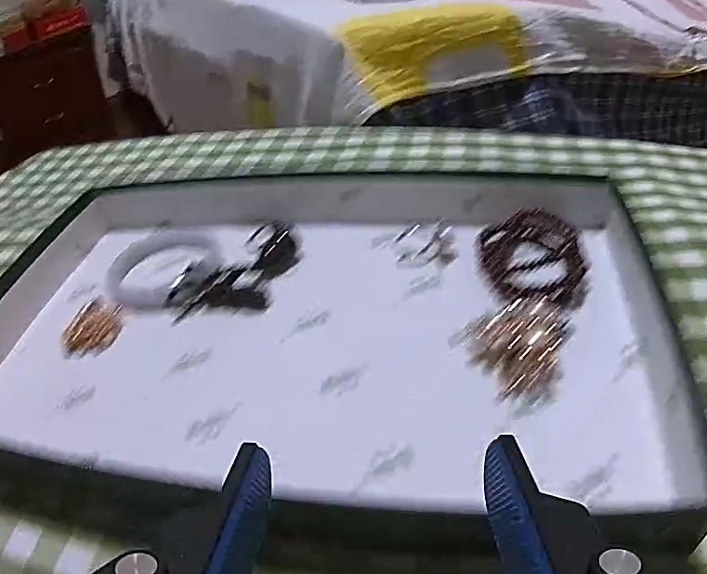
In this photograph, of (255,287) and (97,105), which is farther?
(97,105)

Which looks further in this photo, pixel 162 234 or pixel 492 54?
pixel 492 54

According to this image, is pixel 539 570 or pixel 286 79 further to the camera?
pixel 286 79

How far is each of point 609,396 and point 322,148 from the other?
0.345m

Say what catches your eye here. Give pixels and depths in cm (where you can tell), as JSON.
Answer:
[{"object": "white bangle", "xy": [162, 269]}, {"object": "shallow tray", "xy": [333, 408], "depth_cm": 22.7}]

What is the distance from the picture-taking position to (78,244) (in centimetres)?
34.3

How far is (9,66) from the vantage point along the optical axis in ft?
5.673

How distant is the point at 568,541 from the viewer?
7.8cm

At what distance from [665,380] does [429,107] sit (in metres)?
0.427

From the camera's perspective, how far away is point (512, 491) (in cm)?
9.4

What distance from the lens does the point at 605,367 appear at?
0.739ft

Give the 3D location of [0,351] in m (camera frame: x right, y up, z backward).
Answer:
(-0.196, -0.033, -0.270)

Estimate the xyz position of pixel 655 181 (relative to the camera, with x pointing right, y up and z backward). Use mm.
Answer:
(229, 83, -387)

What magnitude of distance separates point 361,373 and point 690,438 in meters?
0.135

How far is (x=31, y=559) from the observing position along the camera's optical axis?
0.578ft

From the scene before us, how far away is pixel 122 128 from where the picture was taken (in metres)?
2.105

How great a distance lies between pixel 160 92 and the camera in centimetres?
142.0

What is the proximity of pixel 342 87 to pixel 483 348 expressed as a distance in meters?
0.351
